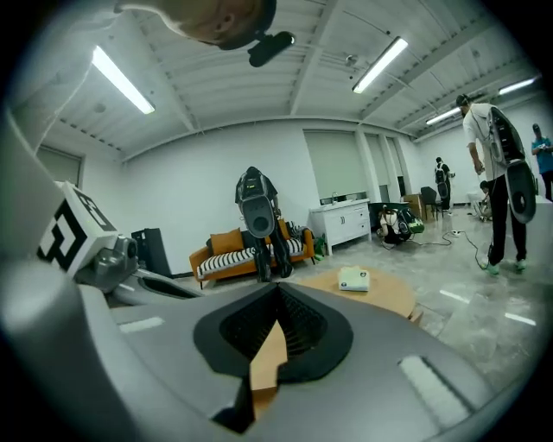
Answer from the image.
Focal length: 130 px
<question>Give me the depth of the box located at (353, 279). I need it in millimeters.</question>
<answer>~484 millimeters</answer>
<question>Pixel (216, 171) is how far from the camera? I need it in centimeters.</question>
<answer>~206.0 centimeters</answer>
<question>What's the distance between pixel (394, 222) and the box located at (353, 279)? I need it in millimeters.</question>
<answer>~1584 millimeters</answer>
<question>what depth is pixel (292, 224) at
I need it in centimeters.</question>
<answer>~224.5 centimeters</answer>
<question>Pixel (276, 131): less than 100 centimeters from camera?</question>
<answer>no</answer>
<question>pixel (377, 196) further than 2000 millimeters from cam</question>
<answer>yes</answer>
